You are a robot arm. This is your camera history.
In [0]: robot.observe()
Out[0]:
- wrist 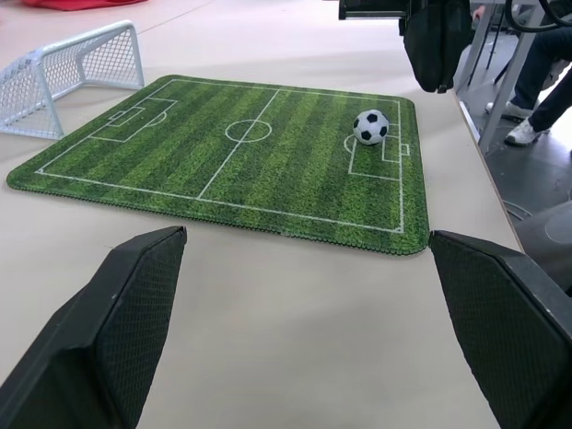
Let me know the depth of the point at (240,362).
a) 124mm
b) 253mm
a
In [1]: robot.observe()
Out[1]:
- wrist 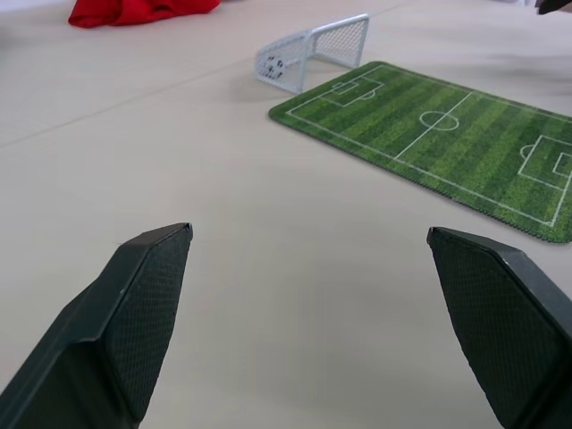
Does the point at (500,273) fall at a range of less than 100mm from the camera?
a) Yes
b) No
a
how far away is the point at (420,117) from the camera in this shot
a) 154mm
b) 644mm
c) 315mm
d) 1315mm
c
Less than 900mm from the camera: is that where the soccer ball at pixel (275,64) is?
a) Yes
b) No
a
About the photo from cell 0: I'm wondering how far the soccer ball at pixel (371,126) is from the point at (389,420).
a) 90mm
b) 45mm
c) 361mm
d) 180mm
d
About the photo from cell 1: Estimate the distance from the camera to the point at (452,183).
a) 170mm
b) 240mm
b
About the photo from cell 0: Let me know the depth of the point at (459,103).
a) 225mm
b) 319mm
b
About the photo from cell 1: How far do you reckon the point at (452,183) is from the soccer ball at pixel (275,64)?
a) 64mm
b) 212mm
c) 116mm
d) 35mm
b
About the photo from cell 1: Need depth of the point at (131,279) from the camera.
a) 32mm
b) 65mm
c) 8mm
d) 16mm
b
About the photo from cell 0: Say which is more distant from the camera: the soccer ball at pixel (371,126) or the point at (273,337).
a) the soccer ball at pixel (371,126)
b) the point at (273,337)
a
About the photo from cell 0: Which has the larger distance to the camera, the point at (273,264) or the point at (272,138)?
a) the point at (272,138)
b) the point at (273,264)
a
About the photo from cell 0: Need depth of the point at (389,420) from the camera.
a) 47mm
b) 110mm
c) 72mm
b
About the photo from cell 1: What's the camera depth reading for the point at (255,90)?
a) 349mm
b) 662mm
a
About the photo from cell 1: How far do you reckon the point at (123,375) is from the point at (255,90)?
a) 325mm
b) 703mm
a
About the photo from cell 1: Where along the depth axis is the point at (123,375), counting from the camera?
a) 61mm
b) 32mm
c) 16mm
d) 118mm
a
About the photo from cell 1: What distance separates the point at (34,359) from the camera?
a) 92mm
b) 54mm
b
